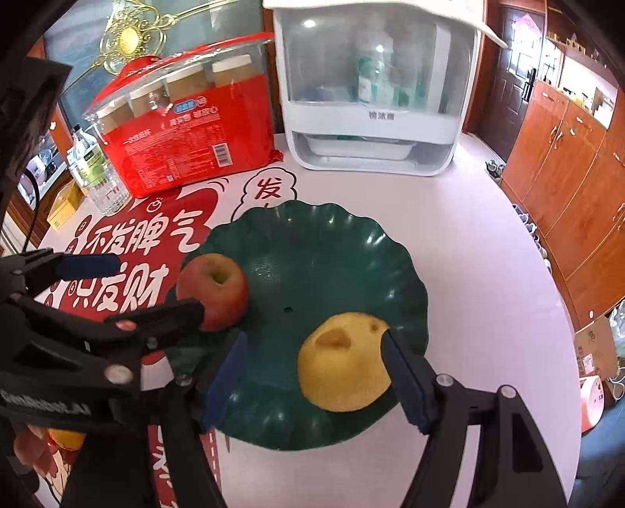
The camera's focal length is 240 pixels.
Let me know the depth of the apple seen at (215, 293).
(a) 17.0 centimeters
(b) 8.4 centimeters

(a)

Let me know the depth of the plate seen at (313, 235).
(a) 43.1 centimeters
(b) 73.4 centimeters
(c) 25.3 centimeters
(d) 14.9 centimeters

(c)

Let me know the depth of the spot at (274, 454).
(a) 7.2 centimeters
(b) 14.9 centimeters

(b)

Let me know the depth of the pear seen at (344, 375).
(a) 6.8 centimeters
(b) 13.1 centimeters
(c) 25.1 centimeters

(b)

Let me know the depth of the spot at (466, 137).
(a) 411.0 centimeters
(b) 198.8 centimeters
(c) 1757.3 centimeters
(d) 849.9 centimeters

(b)

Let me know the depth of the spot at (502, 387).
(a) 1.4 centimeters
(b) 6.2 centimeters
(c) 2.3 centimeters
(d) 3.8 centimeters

(b)

